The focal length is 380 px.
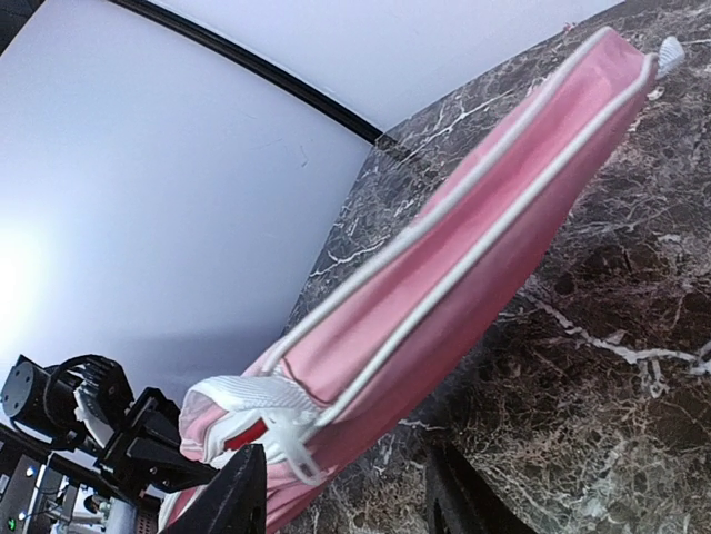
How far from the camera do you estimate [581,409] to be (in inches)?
7.00

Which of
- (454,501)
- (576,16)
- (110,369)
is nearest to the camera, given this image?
(454,501)

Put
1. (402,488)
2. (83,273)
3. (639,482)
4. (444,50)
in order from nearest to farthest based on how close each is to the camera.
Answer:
1. (639,482)
2. (402,488)
3. (444,50)
4. (83,273)

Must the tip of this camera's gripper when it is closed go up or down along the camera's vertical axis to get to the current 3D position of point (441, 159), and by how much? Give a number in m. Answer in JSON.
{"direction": "up", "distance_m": 0.198}

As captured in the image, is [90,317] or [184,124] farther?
[184,124]

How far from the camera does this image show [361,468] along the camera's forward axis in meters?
0.325

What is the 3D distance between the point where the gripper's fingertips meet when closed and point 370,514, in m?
0.246

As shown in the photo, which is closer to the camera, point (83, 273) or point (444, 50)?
point (444, 50)

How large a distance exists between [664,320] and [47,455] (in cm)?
102.0

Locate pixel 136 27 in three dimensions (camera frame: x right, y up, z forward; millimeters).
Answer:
(-489, 561, 675)

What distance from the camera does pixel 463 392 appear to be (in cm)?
26.9

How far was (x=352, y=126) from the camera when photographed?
0.860 metres

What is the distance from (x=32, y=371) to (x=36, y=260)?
1.715 feet

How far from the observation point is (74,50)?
62.1cm

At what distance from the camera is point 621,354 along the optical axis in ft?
0.561

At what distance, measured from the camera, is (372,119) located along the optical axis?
835mm

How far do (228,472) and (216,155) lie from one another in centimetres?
78.1

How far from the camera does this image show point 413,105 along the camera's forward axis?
2.332 feet

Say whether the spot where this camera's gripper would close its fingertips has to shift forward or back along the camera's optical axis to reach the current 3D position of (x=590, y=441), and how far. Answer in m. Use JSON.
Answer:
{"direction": "forward", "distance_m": 0.069}

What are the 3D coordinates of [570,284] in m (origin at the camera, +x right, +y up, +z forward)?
(0.152, -0.011, 0.227)

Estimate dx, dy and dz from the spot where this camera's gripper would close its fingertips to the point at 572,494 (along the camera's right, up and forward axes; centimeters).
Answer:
(12.2, -6.9, 6.0)

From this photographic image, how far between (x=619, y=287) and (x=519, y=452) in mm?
118

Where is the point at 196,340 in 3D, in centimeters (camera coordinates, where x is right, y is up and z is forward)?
(-30.7, -15.1, 73.5)

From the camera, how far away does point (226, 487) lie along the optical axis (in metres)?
0.070

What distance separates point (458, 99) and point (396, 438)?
48.4 cm

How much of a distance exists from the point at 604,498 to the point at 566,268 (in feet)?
0.507

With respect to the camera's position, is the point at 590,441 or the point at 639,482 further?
the point at 590,441
